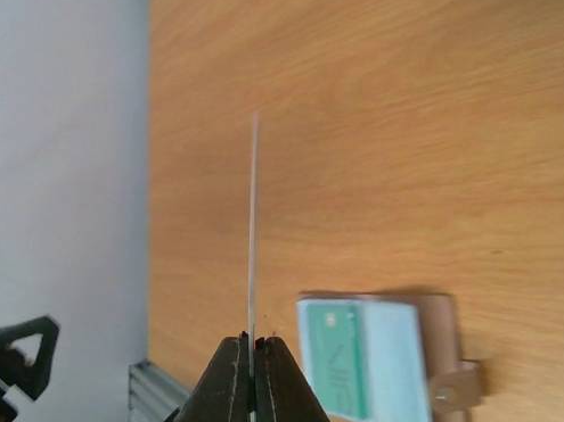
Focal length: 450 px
Distance of the spot at pixel (x=382, y=272) from the lens? Tell me briefly.
Answer:
Depth: 0.345 m.
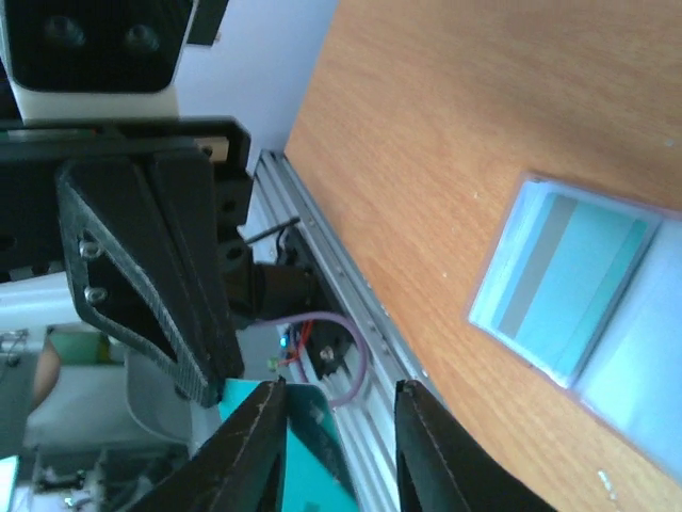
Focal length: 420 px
Distance of the spot at pixel (x=512, y=470) from the lens? Tell me briefly.
Answer:
Depth: 0.242 m.
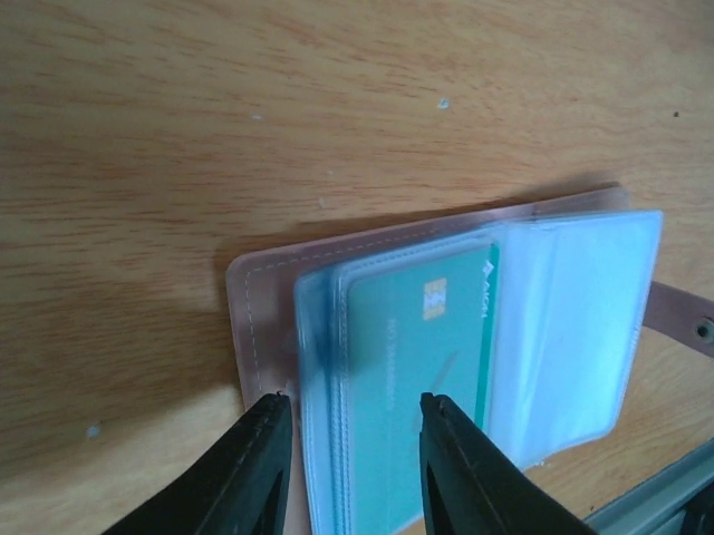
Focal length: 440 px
Distance of the spot at pixel (x=582, y=302) from the lens? Tell me briefly.
Answer:
Depth: 0.149 m.
